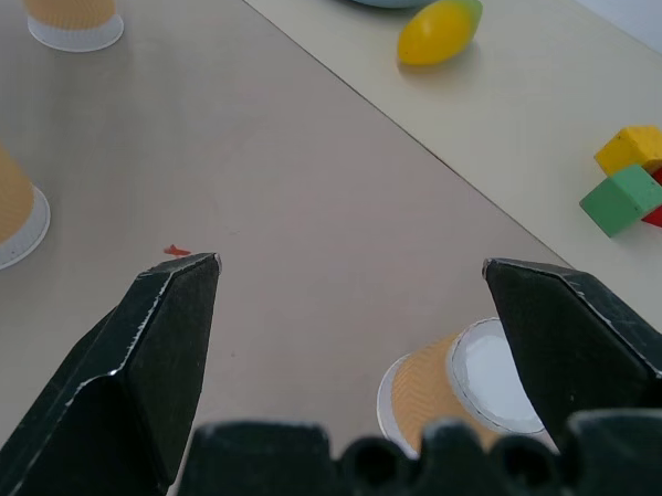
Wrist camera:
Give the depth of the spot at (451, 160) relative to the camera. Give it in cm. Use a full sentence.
From the lens, the spot at (451, 160) is about 38.6 centimetres away.
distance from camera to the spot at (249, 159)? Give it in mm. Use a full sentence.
From the viewpoint of this photo, the spot at (249, 159) is 338 millimetres away.
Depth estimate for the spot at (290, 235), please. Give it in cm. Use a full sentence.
From where the picture was taken, the spot at (290, 235) is about 31.0 centimetres away.
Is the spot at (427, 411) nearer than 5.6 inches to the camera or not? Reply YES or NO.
NO
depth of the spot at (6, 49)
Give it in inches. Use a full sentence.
Measured from the camera, the spot at (6, 49) is 13.5 inches away.
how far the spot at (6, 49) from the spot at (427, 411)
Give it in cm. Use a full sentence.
The actual distance between the spot at (6, 49) and the spot at (427, 411) is close to 41.3 centimetres.
